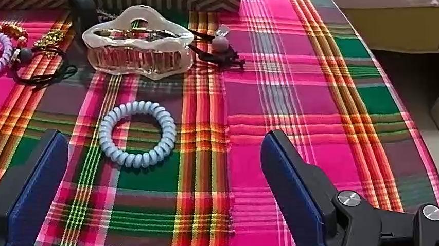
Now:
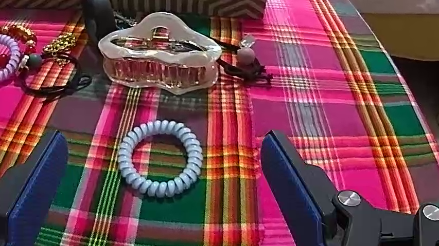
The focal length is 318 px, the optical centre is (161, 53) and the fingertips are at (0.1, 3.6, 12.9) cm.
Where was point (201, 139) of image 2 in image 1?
[176, 117]
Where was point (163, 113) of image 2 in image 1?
[142, 96]
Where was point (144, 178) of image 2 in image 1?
[122, 151]
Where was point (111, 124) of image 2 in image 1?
[94, 106]
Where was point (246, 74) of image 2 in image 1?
[220, 60]
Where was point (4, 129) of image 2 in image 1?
out of view
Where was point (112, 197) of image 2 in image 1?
[93, 169]
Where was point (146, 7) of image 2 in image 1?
[129, 4]
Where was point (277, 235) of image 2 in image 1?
[247, 203]
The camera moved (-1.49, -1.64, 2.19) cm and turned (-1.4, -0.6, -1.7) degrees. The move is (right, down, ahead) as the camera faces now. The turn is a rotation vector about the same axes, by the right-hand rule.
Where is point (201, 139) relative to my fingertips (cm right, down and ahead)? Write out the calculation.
In image 1: (176, 117)
Lens distortion: small
Corrected for the turn = (176, 117) rotated by (1.4, 0.6, 1.7) degrees = (177, 109)
Shift in y = 109 - 139 = -30 px
Pixels from centre = 109 - 53 = 56 px
Depth = (focal length × move down - pixels from centre × move ahead) / shift = (318 × (-1.64) - 56 × 2.19) / (-30) = (-521.52 - 122.64) / (-30) = -644.16 / (-30) = 21.5 cm
Right of the camera ≈ 2.8 cm
Down from the camera ≈ 6.0 cm
From the fingertips = (right, down, depth) - fingertips = (2.8, 6.0, 21.5) - (0.1, 3.6, 12.9) = (2.7, 2.4, 8.6) cm
Between the fingers? no
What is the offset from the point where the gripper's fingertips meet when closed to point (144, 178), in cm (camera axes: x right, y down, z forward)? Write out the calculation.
In image 1: (122, 151)
Lens distortion: too large to triangulate
Estimated depth ≈ 17.6 cm
Right of the camera ≈ -1.0 cm
Down from the camera ≈ 7.4 cm
From the fingertips = (right, down, depth) - fingertips = (-1.0, 7.4, 17.6) - (0.1, 3.6, 12.9) = (-1.1, 3.8, 4.7) cm
Between the fingers? no
